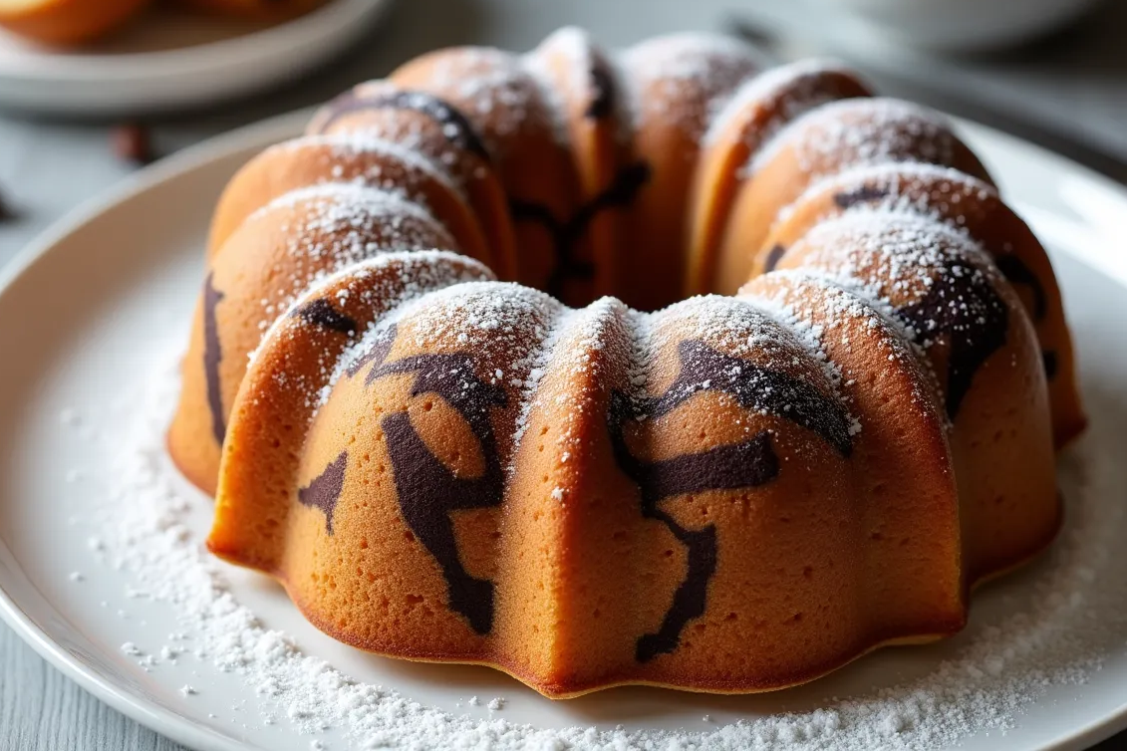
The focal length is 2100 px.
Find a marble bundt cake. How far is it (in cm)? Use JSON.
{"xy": [626, 371], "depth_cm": 53.1}
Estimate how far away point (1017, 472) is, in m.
0.560
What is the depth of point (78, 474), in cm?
60.2
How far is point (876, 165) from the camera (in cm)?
61.6
